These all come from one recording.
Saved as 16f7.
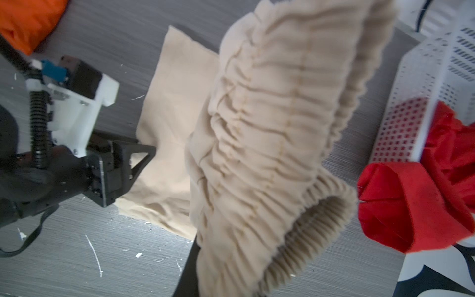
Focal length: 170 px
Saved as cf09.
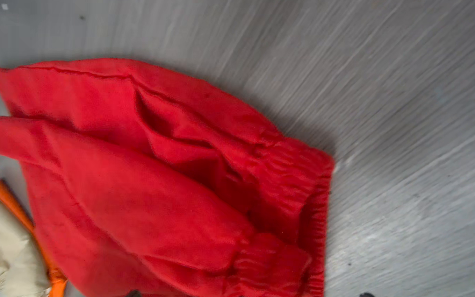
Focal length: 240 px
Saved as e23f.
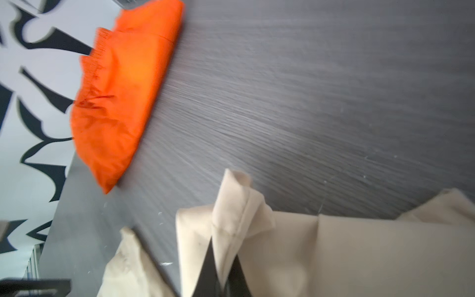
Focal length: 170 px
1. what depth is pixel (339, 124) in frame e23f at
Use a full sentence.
The camera's distance to pixel (339, 124) in frame e23f comes out to 127 millimeters.
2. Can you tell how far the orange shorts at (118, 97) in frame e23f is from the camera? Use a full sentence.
The orange shorts at (118, 97) in frame e23f has a depth from the camera of 299 millimeters.
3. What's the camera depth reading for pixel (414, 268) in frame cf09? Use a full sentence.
From the lens, pixel (414, 268) in frame cf09 is about 132 millimeters away.
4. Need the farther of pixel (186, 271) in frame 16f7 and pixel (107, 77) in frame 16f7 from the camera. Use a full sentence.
Between pixel (186, 271) in frame 16f7 and pixel (107, 77) in frame 16f7, the object deeper in the scene is pixel (107, 77) in frame 16f7.
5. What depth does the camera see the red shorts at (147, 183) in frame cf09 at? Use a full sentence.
Relative to the camera, the red shorts at (147, 183) in frame cf09 sits at a depth of 197 millimeters.
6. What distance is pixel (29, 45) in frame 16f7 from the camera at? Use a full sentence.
Pixel (29, 45) in frame 16f7 has a depth from the camera of 253 millimeters.
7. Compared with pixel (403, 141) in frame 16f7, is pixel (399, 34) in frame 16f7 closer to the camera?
no
